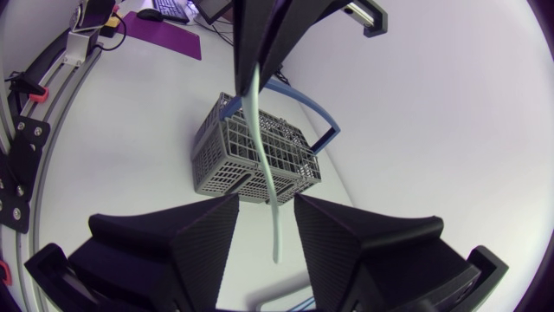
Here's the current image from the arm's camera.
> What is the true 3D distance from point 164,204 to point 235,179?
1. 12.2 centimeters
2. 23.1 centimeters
1
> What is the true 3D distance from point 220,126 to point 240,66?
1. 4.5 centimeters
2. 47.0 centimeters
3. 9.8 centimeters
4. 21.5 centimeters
4
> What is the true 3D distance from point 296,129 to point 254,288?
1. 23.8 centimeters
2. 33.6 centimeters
2
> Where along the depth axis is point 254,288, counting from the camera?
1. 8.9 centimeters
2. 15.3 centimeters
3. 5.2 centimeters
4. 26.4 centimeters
4
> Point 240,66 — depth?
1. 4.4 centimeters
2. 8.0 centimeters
2
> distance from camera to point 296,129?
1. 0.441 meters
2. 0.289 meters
1
